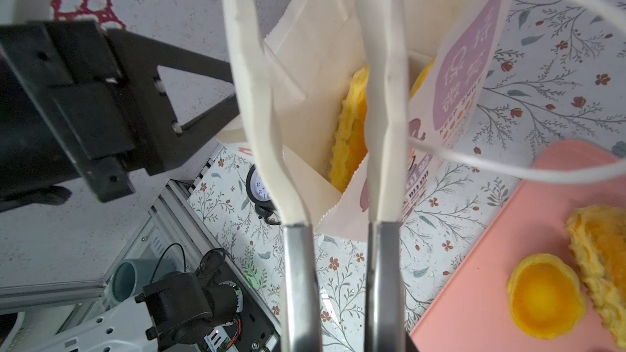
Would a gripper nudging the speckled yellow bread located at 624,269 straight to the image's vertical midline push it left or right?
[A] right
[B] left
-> [B]
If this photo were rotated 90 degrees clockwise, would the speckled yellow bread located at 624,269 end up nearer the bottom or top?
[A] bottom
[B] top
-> [A]
